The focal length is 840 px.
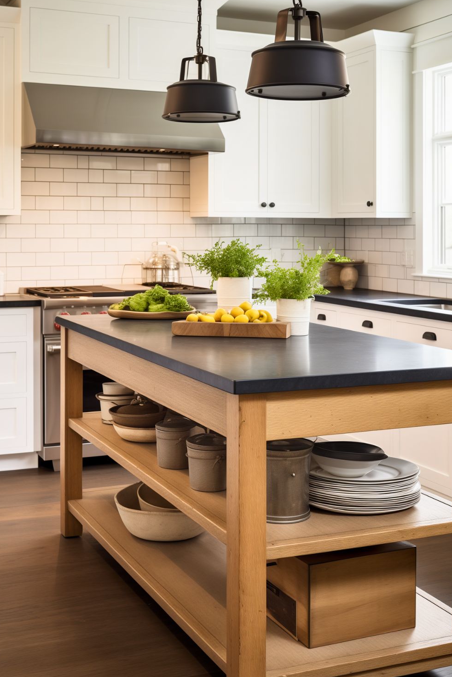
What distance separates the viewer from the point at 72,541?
151 inches

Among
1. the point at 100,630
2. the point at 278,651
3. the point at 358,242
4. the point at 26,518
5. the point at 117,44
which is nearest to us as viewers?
the point at 278,651

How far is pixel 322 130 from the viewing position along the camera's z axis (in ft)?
19.4

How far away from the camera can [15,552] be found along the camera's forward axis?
3.67 metres

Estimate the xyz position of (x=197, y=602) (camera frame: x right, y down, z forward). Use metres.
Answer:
(-0.09, 0.85, 2.69)

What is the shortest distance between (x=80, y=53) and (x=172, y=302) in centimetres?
214

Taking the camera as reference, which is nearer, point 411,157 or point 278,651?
point 278,651

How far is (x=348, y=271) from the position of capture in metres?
6.03

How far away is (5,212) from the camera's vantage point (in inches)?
201

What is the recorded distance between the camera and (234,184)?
566 centimetres

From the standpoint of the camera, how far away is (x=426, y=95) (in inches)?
214

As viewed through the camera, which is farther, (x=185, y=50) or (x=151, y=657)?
(x=185, y=50)

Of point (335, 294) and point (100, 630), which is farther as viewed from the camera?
point (335, 294)

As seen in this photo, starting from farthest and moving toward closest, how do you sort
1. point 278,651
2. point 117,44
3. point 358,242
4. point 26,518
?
point 358,242 > point 117,44 > point 26,518 > point 278,651

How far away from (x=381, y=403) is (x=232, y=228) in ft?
12.8

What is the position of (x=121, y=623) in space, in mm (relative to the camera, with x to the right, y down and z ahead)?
(-371, 1011, 2961)

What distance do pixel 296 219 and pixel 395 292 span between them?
3.31 ft

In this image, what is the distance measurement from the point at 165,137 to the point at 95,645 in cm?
330

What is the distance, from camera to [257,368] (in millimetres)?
2322

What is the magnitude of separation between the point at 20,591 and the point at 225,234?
133 inches

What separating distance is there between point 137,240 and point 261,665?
13.1 ft

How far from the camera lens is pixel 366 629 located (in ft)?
8.10

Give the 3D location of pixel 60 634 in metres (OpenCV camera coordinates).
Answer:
(-0.57, 1.02, 2.87)
